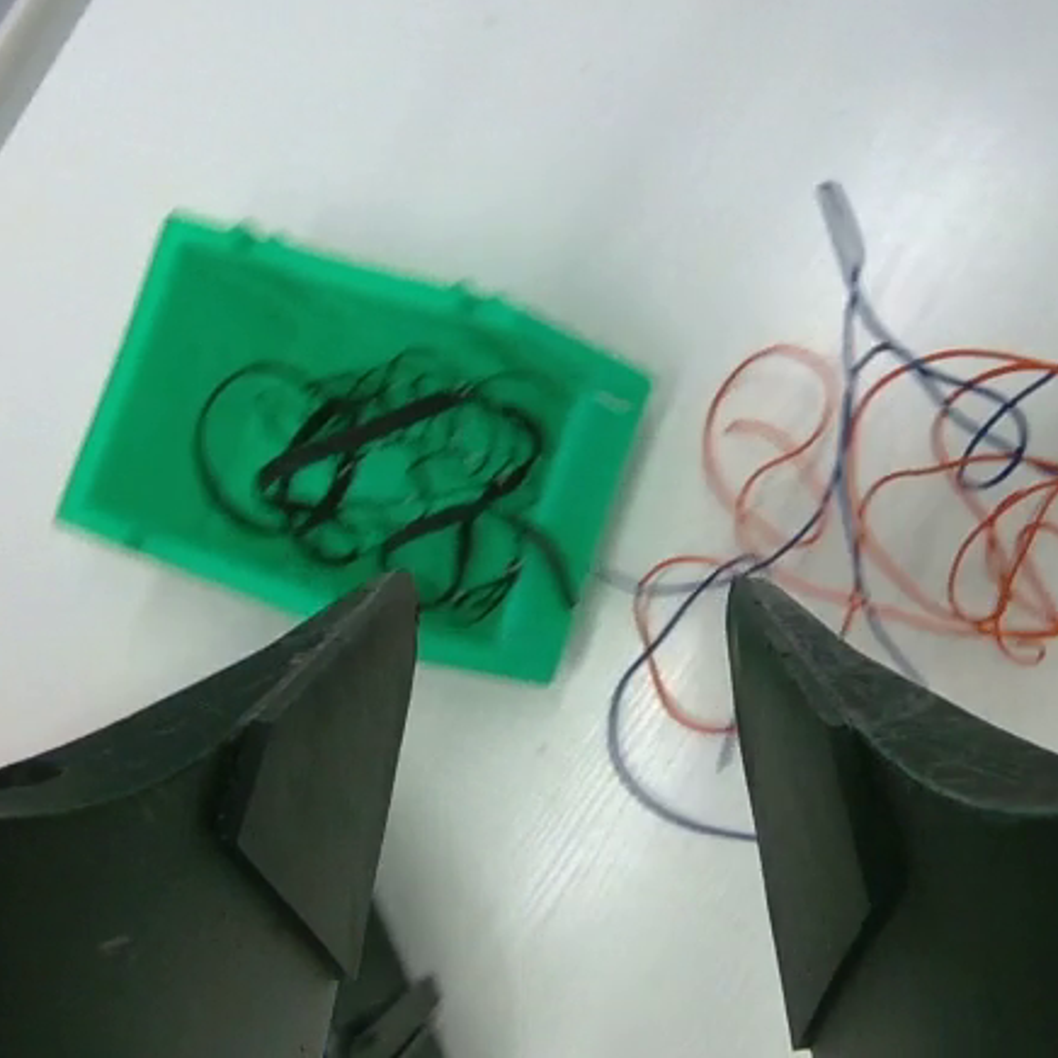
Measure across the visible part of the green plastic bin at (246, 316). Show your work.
True size ≈ 18.3 cm
Opposite edges: (117, 356), (602, 528)
Apparent size = √((602 - 117)² + (528 - 356)²) = 515 px
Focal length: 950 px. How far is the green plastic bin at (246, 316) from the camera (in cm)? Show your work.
Depth = focal length · true size / apparent size = 950 · 18.3 / 515 = 33.8 cm
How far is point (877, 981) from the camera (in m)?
0.074
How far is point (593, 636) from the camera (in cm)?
36.9
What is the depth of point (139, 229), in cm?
43.3
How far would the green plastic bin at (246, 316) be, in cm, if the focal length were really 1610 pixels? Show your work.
Depth = focal length · true size / apparent size = 1610 · 18.3 / 515 = 57.2 cm
